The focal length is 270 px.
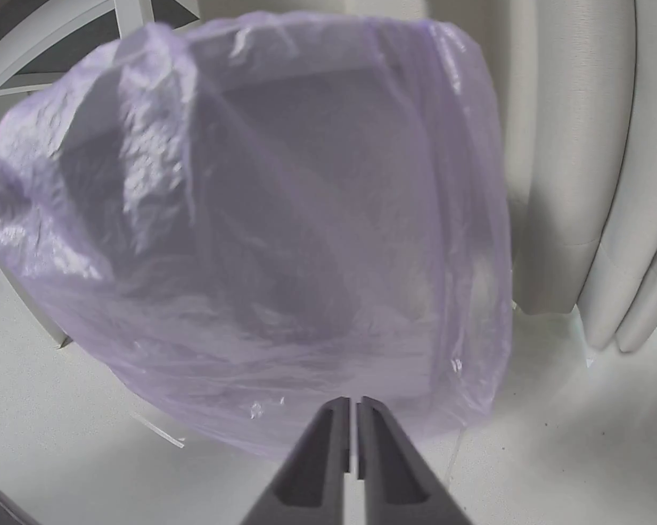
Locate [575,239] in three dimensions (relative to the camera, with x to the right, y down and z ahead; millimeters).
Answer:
(194, -18, 168)

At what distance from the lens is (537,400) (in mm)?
179

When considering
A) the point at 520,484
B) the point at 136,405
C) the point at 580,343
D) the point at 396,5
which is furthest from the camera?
the point at 136,405

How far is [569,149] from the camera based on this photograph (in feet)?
0.471

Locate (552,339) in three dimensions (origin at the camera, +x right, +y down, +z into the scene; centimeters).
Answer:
(22.0, 7.8, 21.7)

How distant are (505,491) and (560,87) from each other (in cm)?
28.8

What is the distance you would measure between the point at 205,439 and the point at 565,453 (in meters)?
0.298

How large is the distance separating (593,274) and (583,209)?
0.201 ft

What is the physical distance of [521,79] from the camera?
18.0cm

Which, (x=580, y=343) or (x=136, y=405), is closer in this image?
(x=580, y=343)

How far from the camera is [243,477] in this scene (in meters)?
0.182

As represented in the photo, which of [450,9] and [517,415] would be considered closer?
[450,9]

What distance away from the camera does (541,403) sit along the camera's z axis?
17.6 cm

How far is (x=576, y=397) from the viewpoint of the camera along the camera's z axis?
0.549 feet

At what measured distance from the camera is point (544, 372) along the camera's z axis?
196 millimetres

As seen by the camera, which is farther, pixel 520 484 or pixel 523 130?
pixel 523 130

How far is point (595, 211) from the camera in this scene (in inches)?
5.85

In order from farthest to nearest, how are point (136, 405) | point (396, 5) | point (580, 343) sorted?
point (136, 405) → point (580, 343) → point (396, 5)

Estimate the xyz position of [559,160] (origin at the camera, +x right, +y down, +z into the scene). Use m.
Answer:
(0.169, -0.075, 0.155)

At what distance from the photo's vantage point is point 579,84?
115 mm

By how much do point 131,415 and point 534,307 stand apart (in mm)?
422

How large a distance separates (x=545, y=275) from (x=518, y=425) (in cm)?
12.9

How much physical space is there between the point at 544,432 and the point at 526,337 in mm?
96
